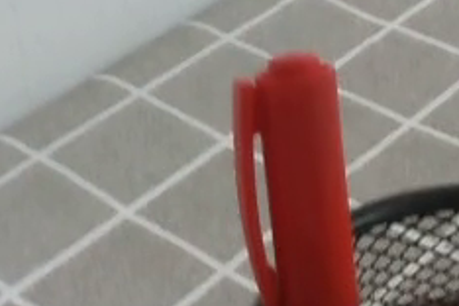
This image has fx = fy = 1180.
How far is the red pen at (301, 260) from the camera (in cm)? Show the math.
True size ≈ 1.5 cm
Endpoints: (253, 265), (352, 255)
Size in pixels = √((352 - 253)² + (265 - 255)²) = 100 px
Depth = focal length × true size / size in pixels = 1180 × 1.5 / 100 = 17.7 cm
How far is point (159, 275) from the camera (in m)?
0.34
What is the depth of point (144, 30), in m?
0.44
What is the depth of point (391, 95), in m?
0.41
